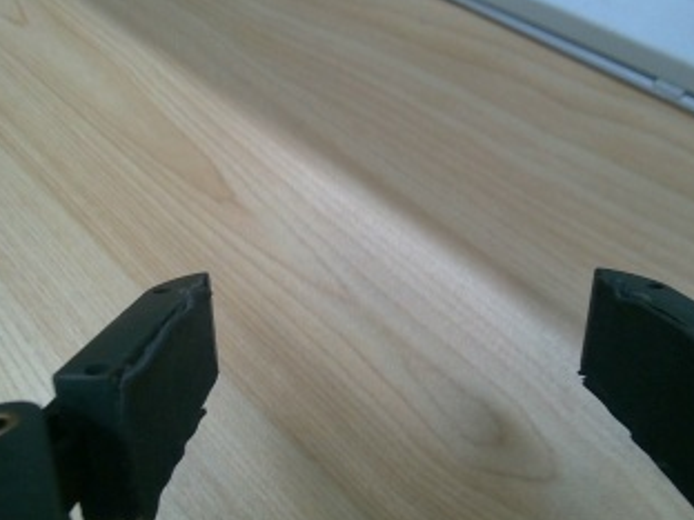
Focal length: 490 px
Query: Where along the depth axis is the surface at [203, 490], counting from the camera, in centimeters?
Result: Approximately 11.5 centimeters
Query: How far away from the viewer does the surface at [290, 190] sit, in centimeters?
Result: Approximately 15.9 centimeters
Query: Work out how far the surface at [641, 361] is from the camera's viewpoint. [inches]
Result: Approximately 3.0 inches
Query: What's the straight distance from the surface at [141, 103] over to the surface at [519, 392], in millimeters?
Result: Approximately 164 millimeters
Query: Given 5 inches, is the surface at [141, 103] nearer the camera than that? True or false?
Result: False
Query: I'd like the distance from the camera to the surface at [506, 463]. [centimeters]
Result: Approximately 11.4 centimeters
